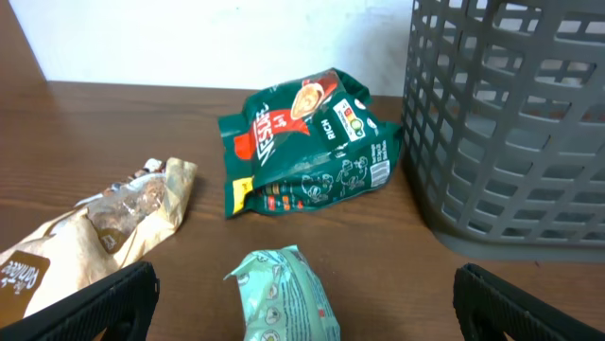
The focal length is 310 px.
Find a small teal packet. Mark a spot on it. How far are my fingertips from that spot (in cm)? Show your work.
Where the fingertips would meet: at (301, 279), depth ≈ 9.5 cm
Small teal packet: at (288, 314), depth ≈ 20.1 cm
Forward = object depth - fingertip depth = 20.1 - 9.5 = 10.6 cm
Right of the fingertips ≈ -0.9 cm
Down from the fingertips ≈ 6.0 cm
Straight-line distance = √(forward² + right² + down²) = √(10.6² + (-0.9)² + 6.0²) = 12.2 cm
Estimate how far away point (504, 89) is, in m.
0.197
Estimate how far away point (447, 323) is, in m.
0.245
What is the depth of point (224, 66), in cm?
59.2
